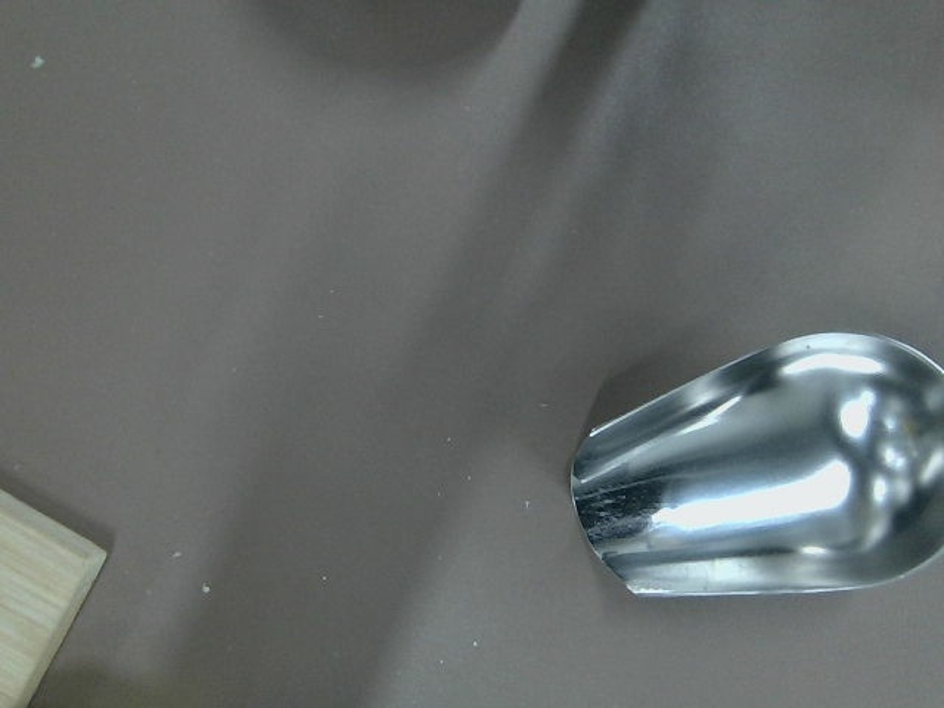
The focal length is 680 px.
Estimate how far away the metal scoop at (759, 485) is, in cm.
26.5
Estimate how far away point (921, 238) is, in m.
0.29
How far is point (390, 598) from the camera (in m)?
0.29
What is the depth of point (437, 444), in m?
0.29
